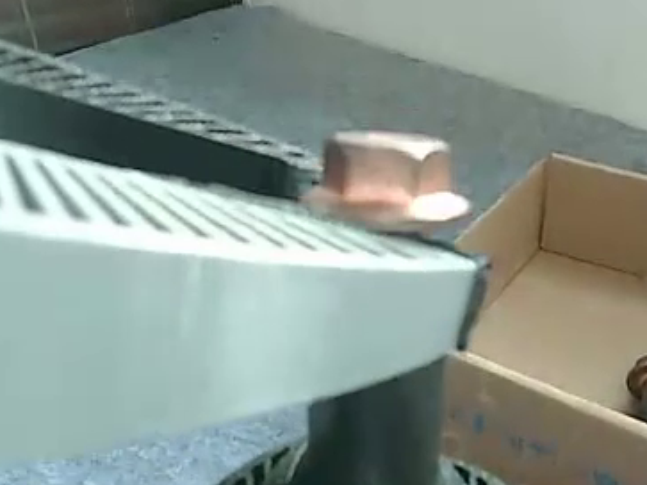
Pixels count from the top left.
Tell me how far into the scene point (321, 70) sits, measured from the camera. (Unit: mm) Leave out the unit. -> 646
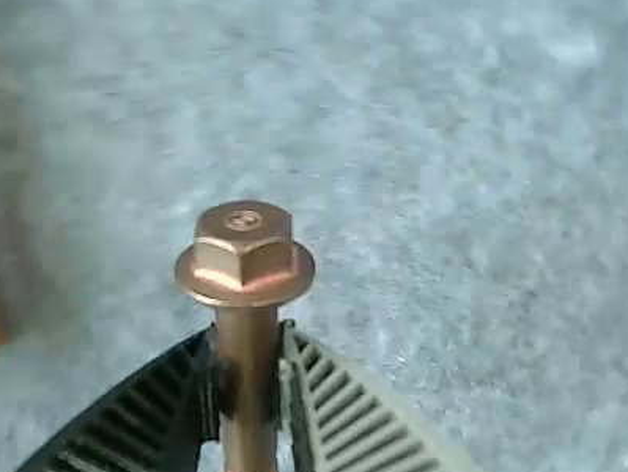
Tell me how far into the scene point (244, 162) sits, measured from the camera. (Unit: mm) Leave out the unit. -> 164
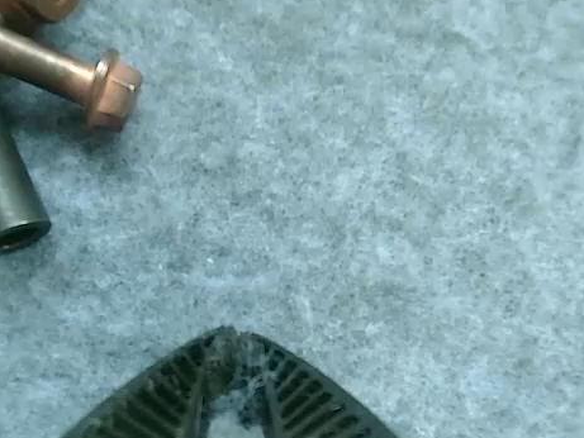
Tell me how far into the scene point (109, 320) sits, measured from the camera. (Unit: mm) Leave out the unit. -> 135
